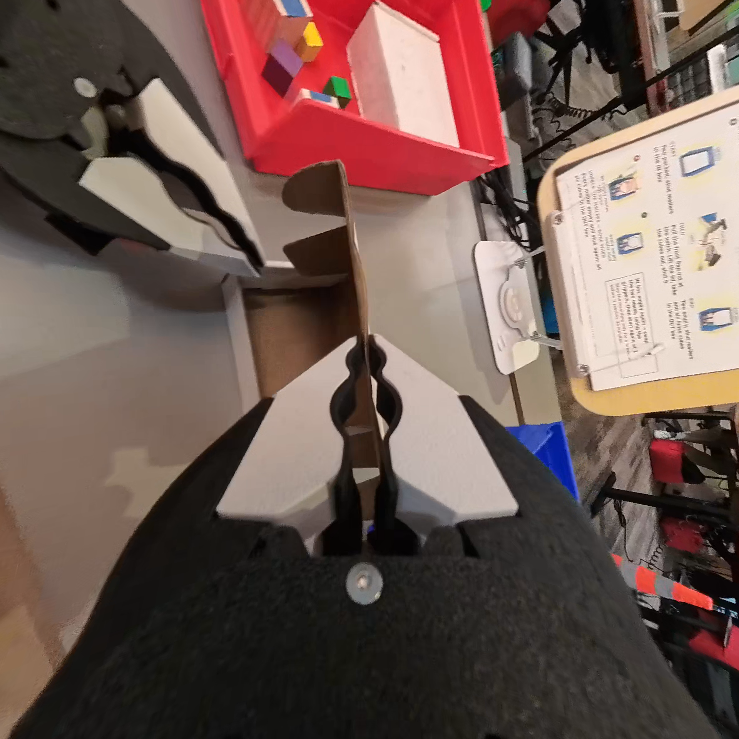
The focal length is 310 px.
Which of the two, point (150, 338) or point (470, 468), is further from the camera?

Point (150, 338)

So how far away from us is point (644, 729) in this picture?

37 mm

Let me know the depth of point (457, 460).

75 mm

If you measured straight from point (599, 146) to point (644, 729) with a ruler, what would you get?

507 mm

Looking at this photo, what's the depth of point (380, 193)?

382 mm

